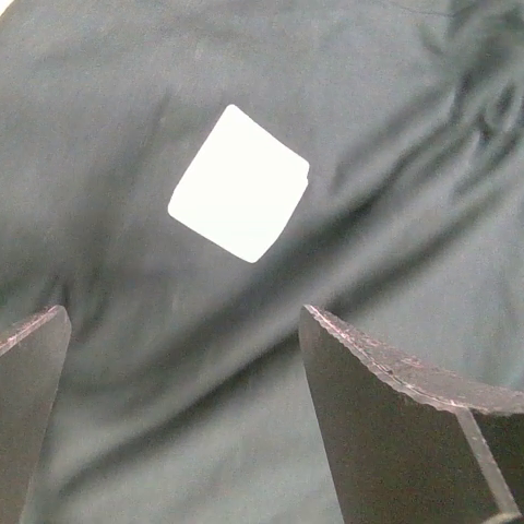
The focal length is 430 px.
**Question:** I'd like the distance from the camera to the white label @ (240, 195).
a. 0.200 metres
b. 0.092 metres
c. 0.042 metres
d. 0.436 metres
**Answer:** a

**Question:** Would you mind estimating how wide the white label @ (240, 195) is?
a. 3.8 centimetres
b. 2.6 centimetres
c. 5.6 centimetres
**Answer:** c

